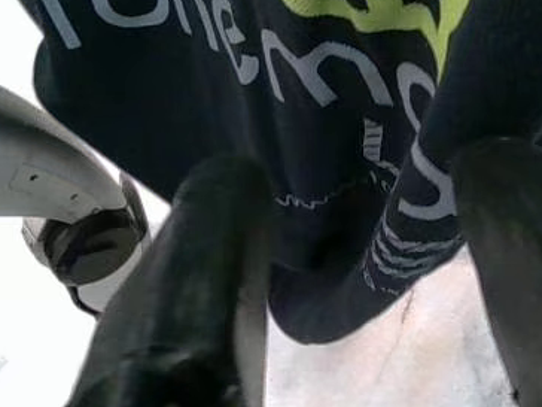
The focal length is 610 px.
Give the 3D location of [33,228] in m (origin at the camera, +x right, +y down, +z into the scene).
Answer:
(-0.182, 0.020, 0.485)

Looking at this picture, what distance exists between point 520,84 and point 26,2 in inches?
8.85

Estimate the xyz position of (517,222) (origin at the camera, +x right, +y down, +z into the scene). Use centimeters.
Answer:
(3.0, 0.2, 7.2)

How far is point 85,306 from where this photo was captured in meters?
0.580

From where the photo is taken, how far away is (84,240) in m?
0.491

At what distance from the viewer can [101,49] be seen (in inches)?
10.24

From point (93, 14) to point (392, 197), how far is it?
16.3 centimetres

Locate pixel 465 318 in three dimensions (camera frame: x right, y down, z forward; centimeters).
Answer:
(26.8, 15.9, 81.0)

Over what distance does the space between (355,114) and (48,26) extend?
6.01 inches

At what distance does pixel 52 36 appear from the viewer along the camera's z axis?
0.261 metres

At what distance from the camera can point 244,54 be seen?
0.194m

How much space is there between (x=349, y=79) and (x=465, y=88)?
68mm

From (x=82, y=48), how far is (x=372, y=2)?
0.174m

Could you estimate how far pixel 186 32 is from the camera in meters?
0.236

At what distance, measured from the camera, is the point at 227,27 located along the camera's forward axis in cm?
20.0

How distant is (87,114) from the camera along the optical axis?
29.0 cm

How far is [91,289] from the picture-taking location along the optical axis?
0.542 meters
